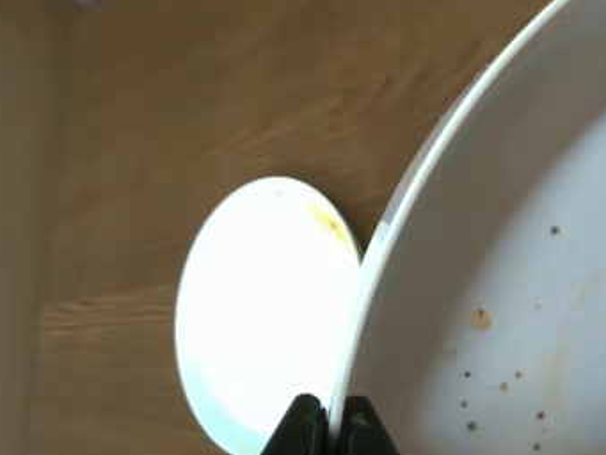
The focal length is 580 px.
How far away does the point at (255, 432) sit from the point where this was shot? Use metres.
about 0.388 m
Quick one: the point at (139, 214) nearer the lens than the point at (452, 297)? True or false?
false
For this photo, is the point at (372, 89) or the point at (459, 431) closer to the camera?
the point at (459, 431)
Give me the range from the camera to the point at (54, 16). Use metres.
about 0.758 m
What distance separates the point at (7, 441) from the camera? Use metres.
about 0.659 m
